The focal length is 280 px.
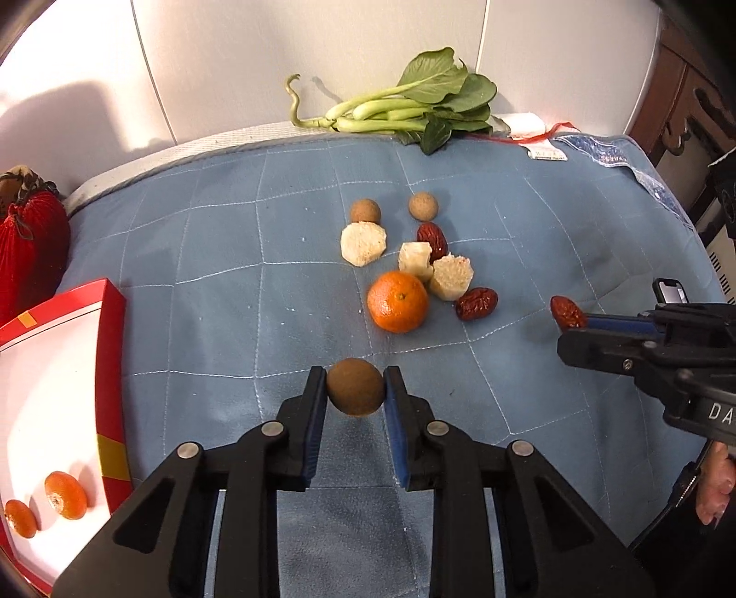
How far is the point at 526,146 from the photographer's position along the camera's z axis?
25.7 centimetres

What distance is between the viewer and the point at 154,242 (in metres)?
0.194

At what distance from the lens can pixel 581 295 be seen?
170 millimetres

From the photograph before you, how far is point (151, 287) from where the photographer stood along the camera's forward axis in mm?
174

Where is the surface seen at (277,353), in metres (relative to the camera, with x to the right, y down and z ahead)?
(-0.044, 0.030, 0.158)

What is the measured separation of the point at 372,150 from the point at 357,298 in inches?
6.49

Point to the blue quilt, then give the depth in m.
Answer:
[221,295], 0.173 m

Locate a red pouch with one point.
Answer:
[28,244]

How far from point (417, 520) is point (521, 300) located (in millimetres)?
153

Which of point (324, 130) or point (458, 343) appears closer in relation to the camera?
point (458, 343)

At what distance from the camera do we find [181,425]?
0.435 ft

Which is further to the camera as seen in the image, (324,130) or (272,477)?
(324,130)

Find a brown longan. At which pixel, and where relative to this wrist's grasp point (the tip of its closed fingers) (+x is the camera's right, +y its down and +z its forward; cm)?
(355,387), offset (0.1, -0.2, -2.4)

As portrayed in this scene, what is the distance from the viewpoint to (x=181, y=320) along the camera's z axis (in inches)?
6.46

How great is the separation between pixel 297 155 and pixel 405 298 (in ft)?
0.612

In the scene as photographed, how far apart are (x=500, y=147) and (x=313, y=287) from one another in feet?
0.882

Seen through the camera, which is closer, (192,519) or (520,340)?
(192,519)

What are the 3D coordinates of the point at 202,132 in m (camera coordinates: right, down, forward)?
(-0.190, -0.213, 0.273)

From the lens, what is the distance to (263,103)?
26.2cm

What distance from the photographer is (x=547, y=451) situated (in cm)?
11.8

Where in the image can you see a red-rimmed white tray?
(55, 368)
